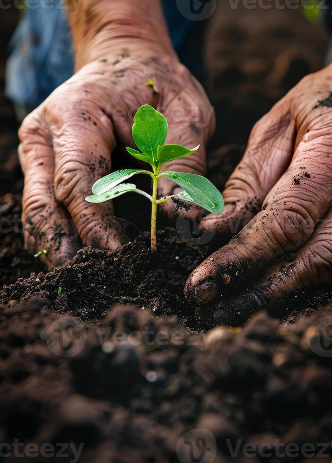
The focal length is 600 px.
Operator: Hey, which is nearer the camera, the small sprout in soil at (156, 158) or pixel (269, 169)?
Robot: The nearer one is the small sprout in soil at (156, 158).
Operator: Between the plant stem at (153, 216) and the small sprout in soil at (156, 158), what's the distance?
Robot: Somewhere around 0.028 meters.
Operator: Ranking pixel (306, 377) and the plant stem by distance from the camera, which comes out farther?
Robot: It would be the plant stem.
Operator: Answer this for the image: pixel (202, 294) closer to the camera than pixel (116, 94)?
Robot: yes
